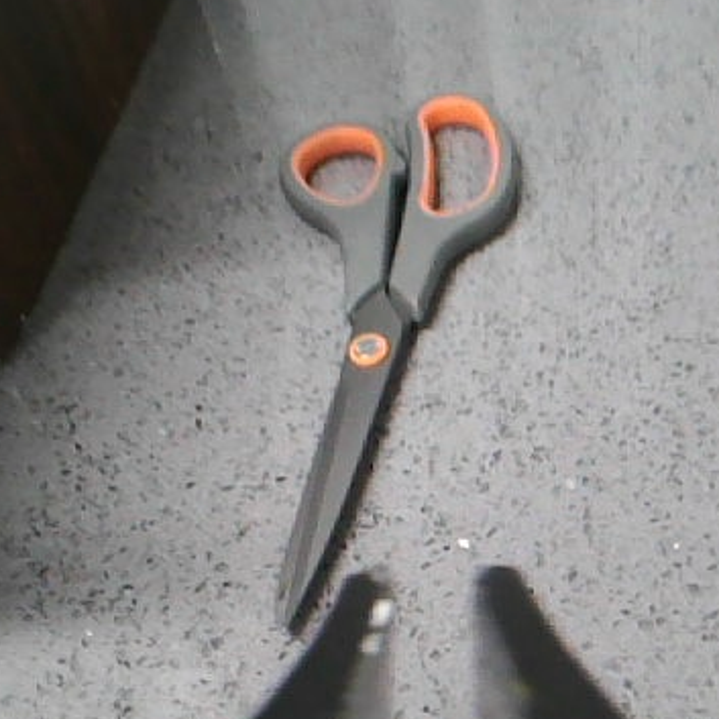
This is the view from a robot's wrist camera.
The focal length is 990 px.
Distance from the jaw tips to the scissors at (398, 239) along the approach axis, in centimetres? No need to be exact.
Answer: 20cm
